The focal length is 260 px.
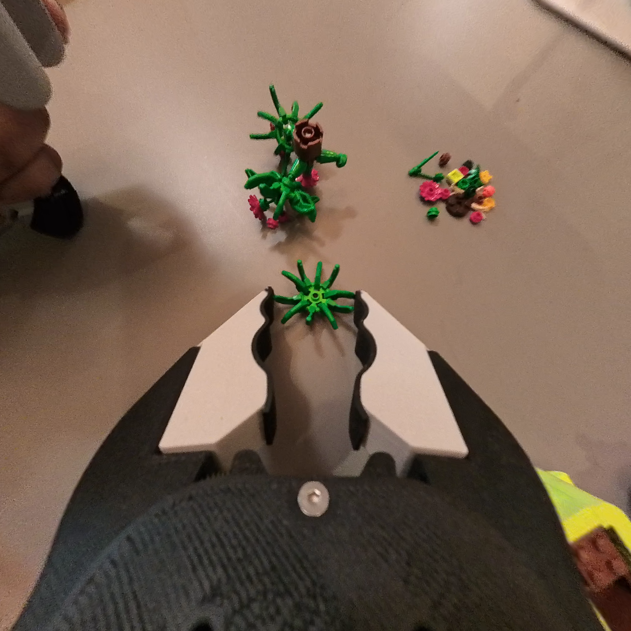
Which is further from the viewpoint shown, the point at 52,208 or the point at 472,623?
the point at 52,208

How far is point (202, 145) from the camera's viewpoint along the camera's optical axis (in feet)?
0.592

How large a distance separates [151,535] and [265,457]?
0.330 feet

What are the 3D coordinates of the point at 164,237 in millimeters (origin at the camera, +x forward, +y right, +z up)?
(164, -93, 48)

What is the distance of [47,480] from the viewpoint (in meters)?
0.130

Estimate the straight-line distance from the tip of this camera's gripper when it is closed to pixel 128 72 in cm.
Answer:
21.3

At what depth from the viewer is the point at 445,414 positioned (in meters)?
0.070

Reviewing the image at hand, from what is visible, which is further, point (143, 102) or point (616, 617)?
point (143, 102)

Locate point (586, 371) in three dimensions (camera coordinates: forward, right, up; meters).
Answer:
(0.158, 0.162, -0.034)

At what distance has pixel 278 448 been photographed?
0.460 feet

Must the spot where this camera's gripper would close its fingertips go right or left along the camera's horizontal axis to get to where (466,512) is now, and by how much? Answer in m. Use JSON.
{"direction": "right", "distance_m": 0.027}

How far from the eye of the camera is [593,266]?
175mm

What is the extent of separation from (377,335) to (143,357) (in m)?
0.129

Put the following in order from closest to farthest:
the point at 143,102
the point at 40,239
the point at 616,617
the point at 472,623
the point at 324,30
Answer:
the point at 472,623, the point at 616,617, the point at 40,239, the point at 143,102, the point at 324,30

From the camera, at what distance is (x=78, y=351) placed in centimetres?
14.6

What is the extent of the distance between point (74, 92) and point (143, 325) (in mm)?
178

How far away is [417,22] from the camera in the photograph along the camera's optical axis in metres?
0.218

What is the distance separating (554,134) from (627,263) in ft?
0.353

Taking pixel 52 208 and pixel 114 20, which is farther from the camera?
pixel 114 20

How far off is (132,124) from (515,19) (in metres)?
0.322

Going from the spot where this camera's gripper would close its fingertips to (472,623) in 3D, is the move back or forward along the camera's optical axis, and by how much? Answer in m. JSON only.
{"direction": "back", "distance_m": 0.116}

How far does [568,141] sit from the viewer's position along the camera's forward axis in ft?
0.651

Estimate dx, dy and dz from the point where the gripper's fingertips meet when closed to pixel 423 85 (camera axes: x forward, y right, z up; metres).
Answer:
(0.051, 0.083, 0.162)

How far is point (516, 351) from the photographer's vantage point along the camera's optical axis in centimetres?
15.9

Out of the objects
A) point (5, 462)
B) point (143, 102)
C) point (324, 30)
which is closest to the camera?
point (5, 462)

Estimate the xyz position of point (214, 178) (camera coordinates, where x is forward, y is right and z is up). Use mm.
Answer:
(175, -67, 90)

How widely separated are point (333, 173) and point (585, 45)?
0.831 ft
